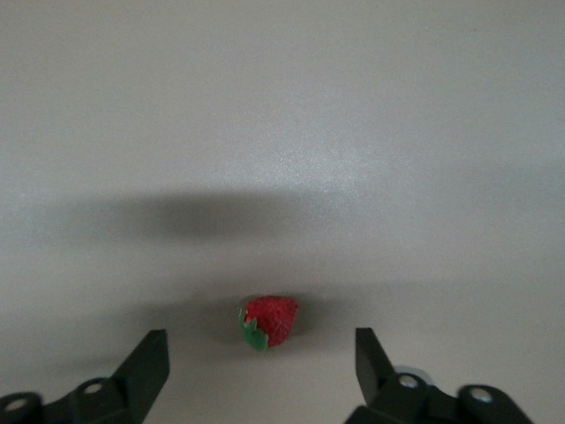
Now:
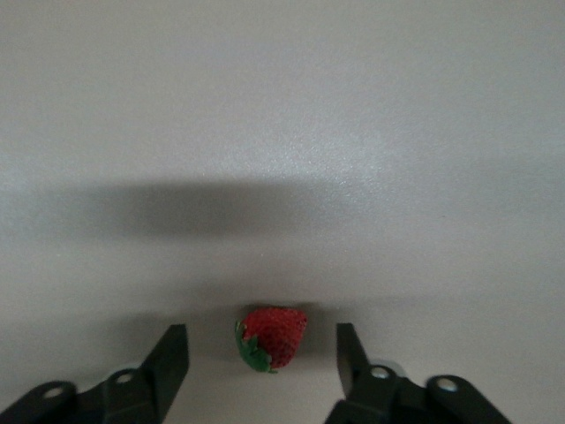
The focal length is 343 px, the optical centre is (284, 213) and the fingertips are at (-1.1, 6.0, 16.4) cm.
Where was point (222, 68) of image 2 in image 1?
[222, 98]
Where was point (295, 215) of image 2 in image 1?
[286, 219]
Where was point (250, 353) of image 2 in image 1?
[250, 333]
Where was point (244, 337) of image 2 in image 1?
[245, 320]
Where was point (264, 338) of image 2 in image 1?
[262, 321]
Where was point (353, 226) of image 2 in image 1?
[336, 227]
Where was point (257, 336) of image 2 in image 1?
[256, 319]
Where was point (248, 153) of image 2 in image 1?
[246, 168]
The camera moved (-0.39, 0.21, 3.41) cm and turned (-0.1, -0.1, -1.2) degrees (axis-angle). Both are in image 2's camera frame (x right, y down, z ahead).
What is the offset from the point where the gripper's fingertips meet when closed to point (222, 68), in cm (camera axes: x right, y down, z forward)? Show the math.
Same point in image 1: (222, 98)
Lens distortion: small
Corrected for the turn = (222, 98) rotated by (0.1, 0.1, 1.2) degrees = (225, 96)
Parallax in y = 96 - 68 = 28 px
Pixels from centre = 96 - 213 = -117 px
Depth = (focal length * move down - pixels from centre * move ahead) / parallax = (343 * 0.21 - (-117) * 3.41) / 28 = (72.03 - (-398.97)) / 28 = 471 / 28 = 16.8 cm
Right of the camera = (x - centre x) * depth / focal length = (222 - 284) * 16.8 / 343 = -3.0 cm
Down from the camera = (y - centre y) * depth / focal length = (68 - 213) * 16.8 / 343 = -7.1 cm
From the fingertips = (right, down, depth) - fingertips = (-3.0, -7.1, 16.8) - (-1.1, 6.0, 16.4) = (-1.9, -13.1, 0.4) cm
Between the fingers? no
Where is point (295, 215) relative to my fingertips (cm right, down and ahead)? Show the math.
Same point in image 1: (286, 219)
Lens distortion: small
Corrected for the turn = (286, 219) rotated by (0.1, 0.1, 1.2) degrees = (286, 218)
Parallax in x = 286 - 295 = -9 px, too small to triangulate
Depth by eye ≈ 17.5 cm
Right of the camera = (x - centre x) * depth / focal length = (295 - 284) * 17.5 / 343 = 0.6 cm
Down from the camera = (y - centre y) * depth / focal length = (215 - 213) * 17.5 / 343 = 0.1 cm
From the fingertips = (right, down, depth) - fingertips = (0.6, 0.1, 17.5) - (-1.1, 6.0, 16.4) = (1.7, -5.9, 1.1) cm
Between the fingers? no
